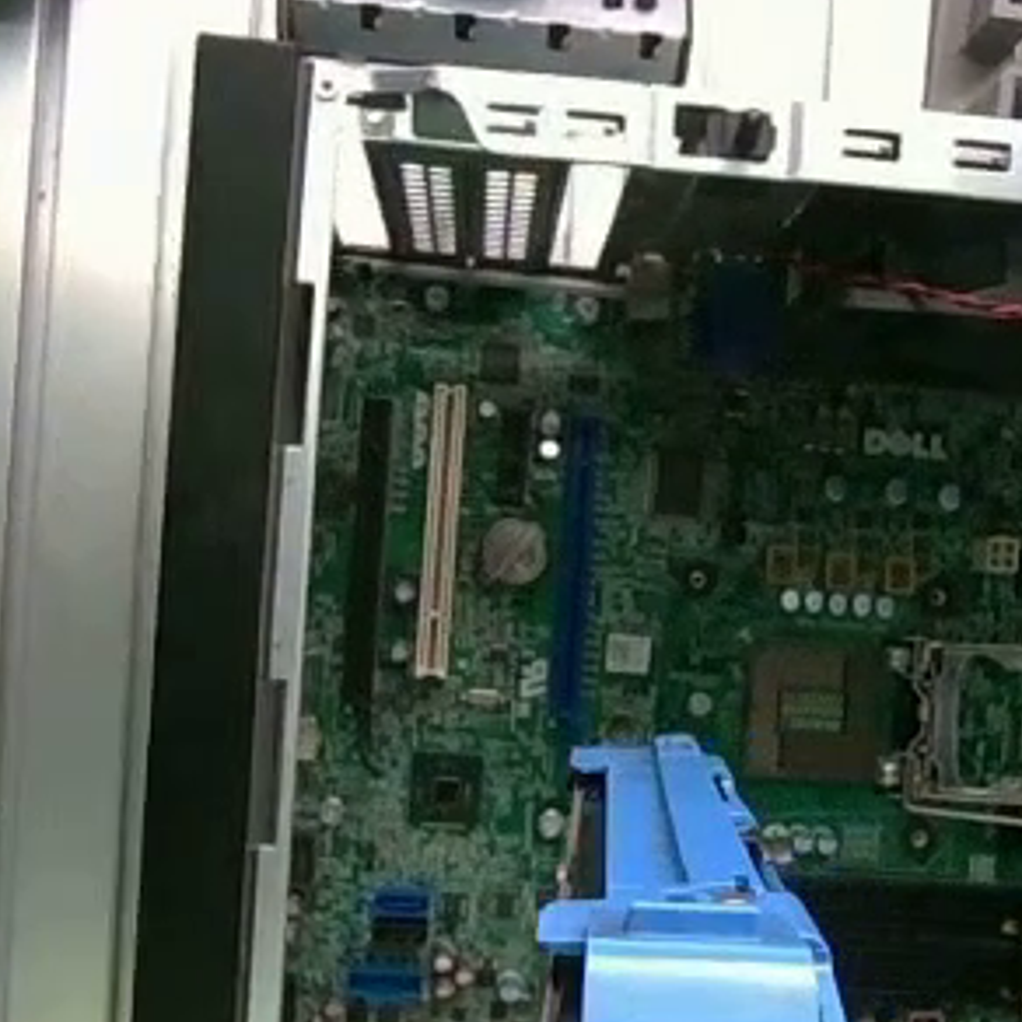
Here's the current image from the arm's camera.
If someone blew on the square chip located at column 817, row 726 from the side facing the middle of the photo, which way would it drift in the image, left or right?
Right.
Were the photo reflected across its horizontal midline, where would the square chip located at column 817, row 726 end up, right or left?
Right.
